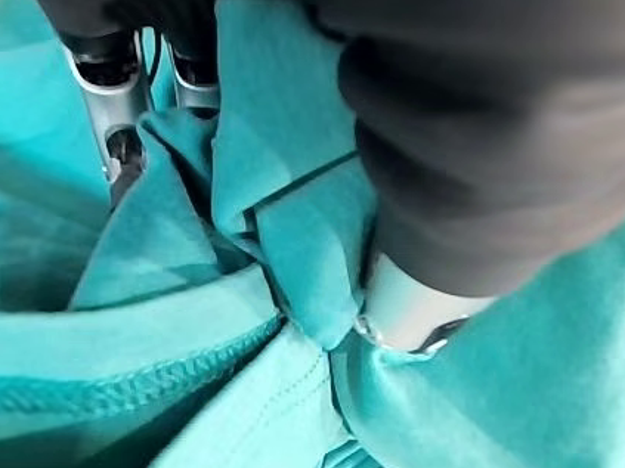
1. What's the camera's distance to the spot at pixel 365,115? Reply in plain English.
Roughly 2.7 inches from the viewpoint.
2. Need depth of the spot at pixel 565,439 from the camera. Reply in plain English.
3.7 inches from the camera.
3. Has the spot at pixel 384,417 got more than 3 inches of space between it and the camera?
Yes.
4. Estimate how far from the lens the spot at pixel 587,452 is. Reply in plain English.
It's 3.6 inches away.
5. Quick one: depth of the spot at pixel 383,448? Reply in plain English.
Approximately 4.2 inches.
